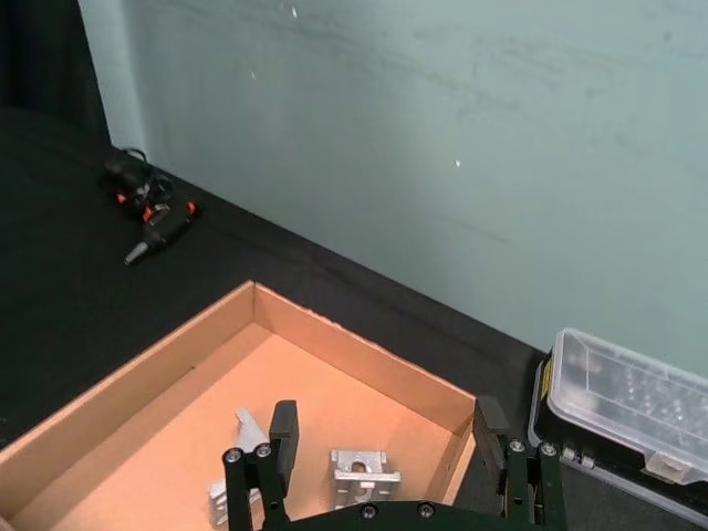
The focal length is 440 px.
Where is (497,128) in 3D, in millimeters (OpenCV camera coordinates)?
(194, -186, 585)

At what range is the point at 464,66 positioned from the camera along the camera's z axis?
1.883 ft

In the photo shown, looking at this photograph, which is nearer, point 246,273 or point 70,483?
point 70,483

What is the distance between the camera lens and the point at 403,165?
2.249 ft

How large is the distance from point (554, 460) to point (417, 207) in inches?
23.37

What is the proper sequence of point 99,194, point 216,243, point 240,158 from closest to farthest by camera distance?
point 216,243 → point 99,194 → point 240,158

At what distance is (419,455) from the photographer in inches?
11.41

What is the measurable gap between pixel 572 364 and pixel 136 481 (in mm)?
295

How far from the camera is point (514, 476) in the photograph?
12.7cm

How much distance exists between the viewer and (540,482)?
12.7cm

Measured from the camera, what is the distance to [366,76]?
0.653m

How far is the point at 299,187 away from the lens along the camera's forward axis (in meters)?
0.823

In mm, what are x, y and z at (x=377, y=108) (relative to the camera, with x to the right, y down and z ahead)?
(38, -241, 665)

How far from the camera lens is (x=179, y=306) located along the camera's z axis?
0.367m

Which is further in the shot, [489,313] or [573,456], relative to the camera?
[489,313]

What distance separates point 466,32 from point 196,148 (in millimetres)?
614

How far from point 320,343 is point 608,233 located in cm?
44.1

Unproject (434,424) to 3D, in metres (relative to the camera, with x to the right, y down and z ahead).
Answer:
(0.058, 0.113, 0.312)

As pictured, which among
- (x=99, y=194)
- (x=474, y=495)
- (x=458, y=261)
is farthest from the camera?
(x=458, y=261)

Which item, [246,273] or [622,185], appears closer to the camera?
[246,273]

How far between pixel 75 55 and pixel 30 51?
0.240 ft

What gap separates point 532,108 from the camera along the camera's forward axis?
0.552 metres

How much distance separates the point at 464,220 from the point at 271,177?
0.390m
